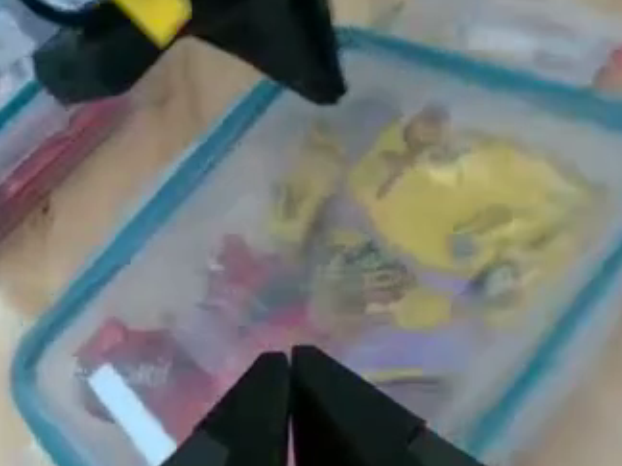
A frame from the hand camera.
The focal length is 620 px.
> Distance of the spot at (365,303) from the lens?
290 mm
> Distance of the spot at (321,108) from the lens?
378 mm
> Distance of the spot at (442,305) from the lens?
275 mm
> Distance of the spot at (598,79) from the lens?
333 mm
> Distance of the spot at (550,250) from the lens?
272 mm
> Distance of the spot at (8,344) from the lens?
372 mm
